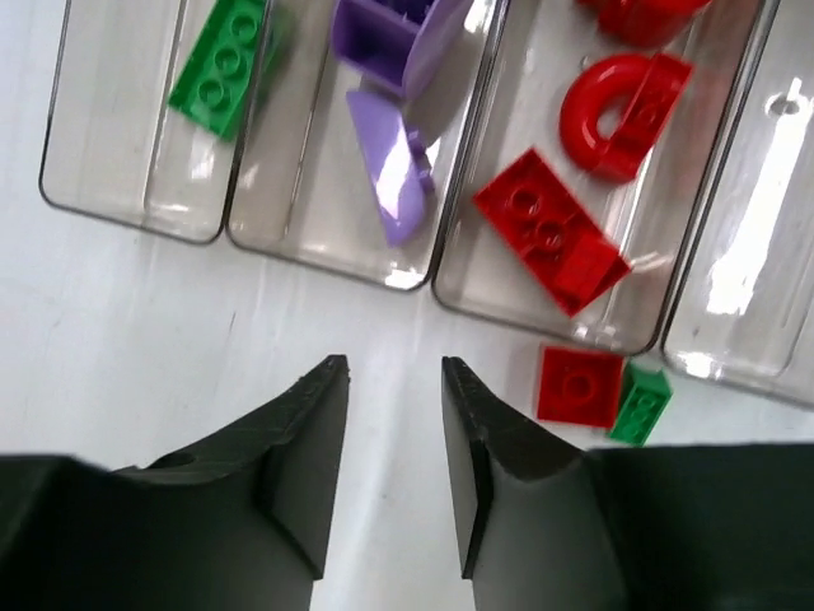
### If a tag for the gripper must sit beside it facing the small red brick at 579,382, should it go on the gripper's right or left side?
right

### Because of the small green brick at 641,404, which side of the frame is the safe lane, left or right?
left

